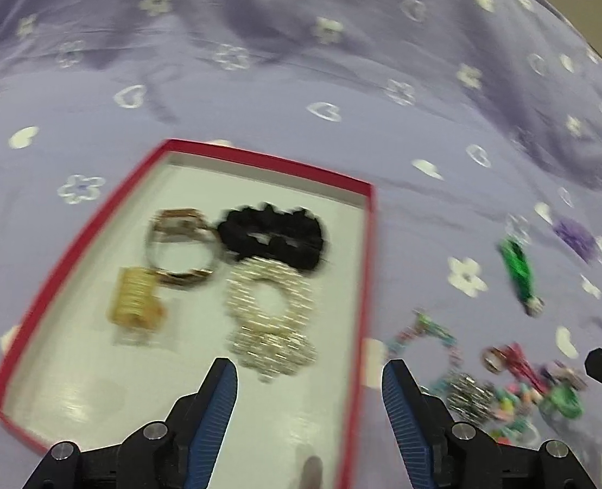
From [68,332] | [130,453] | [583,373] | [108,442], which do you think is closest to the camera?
[130,453]

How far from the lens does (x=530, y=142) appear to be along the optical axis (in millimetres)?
477

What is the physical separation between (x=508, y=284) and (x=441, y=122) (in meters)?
0.275

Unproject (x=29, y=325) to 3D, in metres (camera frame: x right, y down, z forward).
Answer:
(-0.176, 0.046, 0.158)

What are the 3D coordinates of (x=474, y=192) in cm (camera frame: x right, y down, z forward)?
(21.7, -7.0, 37.9)

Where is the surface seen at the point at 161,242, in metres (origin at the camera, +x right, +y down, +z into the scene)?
(-0.111, -0.003, 0.251)

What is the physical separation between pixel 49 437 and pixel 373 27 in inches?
22.89

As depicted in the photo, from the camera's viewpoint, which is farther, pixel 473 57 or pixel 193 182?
pixel 473 57

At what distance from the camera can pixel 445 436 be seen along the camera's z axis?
6.7 cm

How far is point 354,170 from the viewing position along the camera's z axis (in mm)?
348

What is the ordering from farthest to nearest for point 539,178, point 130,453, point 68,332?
point 539,178, point 68,332, point 130,453

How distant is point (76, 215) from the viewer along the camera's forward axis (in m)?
0.243

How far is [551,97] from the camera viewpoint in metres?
0.440

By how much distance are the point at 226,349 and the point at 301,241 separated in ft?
0.331

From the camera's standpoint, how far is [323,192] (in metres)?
0.323

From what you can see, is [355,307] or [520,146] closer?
[355,307]

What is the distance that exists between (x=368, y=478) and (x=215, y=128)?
35.3 centimetres

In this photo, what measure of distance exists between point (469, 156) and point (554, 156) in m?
0.233

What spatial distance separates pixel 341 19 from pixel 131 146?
1.093ft

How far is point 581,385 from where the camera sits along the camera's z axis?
194mm

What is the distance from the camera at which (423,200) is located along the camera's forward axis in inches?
13.50

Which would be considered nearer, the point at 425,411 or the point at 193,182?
the point at 425,411

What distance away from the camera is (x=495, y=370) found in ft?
0.736
